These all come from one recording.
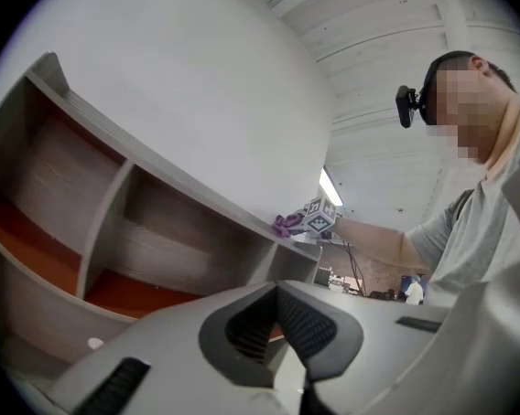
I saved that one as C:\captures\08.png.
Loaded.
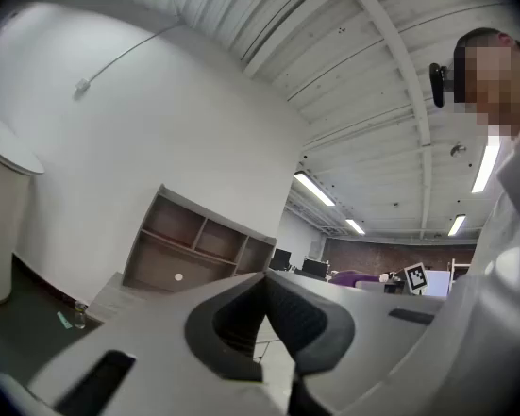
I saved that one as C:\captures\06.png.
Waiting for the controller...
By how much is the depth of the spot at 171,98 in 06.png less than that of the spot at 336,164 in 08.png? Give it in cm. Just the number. 135.6
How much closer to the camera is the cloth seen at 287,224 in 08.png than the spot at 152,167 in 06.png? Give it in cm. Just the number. 27.2
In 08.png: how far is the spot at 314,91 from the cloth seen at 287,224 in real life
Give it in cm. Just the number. 101.4
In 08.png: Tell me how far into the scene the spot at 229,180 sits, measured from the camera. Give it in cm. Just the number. 40.7
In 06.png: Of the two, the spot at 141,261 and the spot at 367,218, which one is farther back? spot at 367,218
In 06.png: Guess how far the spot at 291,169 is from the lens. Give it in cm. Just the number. 146.9
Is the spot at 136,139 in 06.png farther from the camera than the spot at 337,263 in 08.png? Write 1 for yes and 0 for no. 0
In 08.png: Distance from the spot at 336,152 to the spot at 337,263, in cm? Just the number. 488.6
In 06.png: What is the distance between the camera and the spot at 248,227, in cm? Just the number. 114.9
